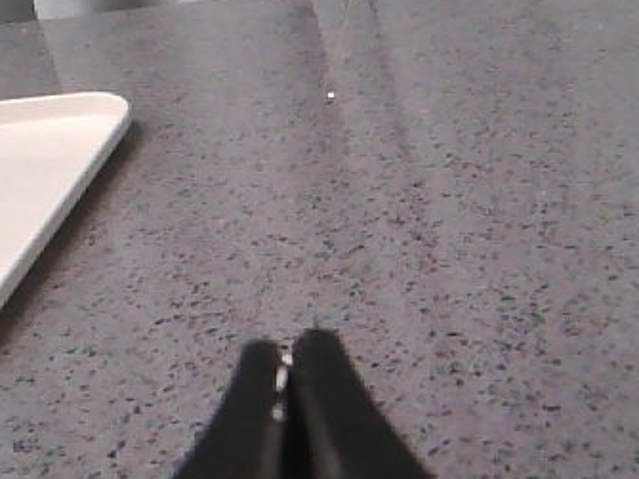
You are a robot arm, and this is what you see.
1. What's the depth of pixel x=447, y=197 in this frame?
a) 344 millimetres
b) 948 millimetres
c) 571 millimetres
a
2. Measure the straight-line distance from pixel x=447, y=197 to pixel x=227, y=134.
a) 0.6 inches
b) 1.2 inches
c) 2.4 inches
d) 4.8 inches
d
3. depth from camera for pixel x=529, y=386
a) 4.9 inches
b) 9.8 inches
b
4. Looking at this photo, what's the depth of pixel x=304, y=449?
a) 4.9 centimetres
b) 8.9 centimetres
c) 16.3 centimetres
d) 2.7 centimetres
b
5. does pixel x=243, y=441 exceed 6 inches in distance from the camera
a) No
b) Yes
a
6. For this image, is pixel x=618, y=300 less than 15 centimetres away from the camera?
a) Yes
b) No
b
